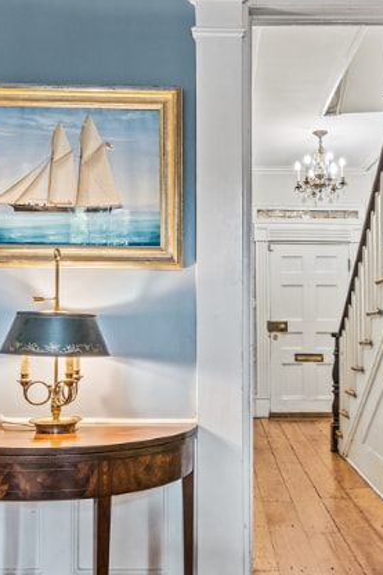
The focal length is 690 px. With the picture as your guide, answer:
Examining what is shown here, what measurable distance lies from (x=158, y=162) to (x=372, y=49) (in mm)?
2982

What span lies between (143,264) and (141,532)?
0.83 meters

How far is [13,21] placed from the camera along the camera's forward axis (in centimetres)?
222

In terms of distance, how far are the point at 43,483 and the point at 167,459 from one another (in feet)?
1.10

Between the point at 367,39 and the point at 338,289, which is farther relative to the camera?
the point at 338,289

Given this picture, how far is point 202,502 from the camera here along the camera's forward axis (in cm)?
207

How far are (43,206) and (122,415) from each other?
0.68 meters

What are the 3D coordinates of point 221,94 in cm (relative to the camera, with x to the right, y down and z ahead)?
(9, -58, 216)

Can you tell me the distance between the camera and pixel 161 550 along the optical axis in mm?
2089

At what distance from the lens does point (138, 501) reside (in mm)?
2105

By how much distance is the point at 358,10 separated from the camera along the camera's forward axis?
221cm

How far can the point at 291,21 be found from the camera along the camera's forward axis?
2318mm

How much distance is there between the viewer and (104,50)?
2.21 meters

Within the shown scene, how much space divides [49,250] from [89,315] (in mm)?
370

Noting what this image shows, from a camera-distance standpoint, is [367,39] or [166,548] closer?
[166,548]

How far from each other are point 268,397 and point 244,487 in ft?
18.0

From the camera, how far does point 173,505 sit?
82.8 inches

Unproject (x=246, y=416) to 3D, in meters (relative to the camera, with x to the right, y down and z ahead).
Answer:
(0.17, 0.41, 2.14)

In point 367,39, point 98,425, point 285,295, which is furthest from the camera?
point 285,295

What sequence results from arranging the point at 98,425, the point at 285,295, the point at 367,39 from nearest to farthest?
the point at 98,425, the point at 367,39, the point at 285,295

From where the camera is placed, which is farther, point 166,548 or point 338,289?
point 338,289

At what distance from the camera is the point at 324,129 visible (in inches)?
249

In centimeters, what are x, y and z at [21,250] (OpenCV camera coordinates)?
(-52, -11, 216)
